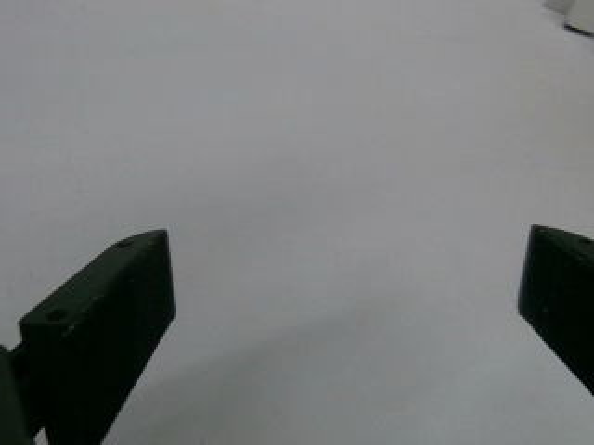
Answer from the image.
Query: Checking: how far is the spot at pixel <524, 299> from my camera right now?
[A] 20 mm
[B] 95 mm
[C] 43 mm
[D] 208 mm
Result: B
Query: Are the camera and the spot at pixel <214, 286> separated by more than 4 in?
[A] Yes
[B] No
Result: A
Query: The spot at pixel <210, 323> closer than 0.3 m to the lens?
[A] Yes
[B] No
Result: A
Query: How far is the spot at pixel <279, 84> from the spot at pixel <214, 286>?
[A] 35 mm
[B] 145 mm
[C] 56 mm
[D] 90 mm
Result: B
